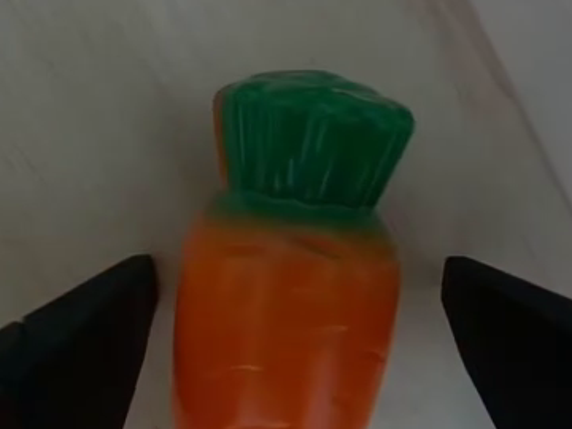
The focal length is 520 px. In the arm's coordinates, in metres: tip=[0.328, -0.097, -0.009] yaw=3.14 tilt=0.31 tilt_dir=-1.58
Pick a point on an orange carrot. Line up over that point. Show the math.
Orange carrot: at (291, 334)
Spot straight below the gripper: (302, 284)
Gap right in the picture ≈ -0.005 m
Gap up in the picture ≈ 0.000 m
Picture right, in the arm's axes = (cos(yaw), sin(yaw)) = (cos(3.14), sin(3.14)) = (-1.000, 0.002)
Picture up, in the arm's axes = (-sin(yaw), cos(yaw)) = (-0.002, -1.000)
Move = gap right × picture right + gap up × picture up = -0.005 × (-1.000, 0.002) + 0.000 × (-0.002, -1.000) = (0.005, 0.000) m
Goal = tip + move = (0.328, -0.097) + (0.005, 0.000) = (0.333, -0.097) m
Distance to move = √(0.005² + 0.000²) = 0.005 m
Lined up to begin with (within 0.02 m)? 0.005 < 0.02, so yes
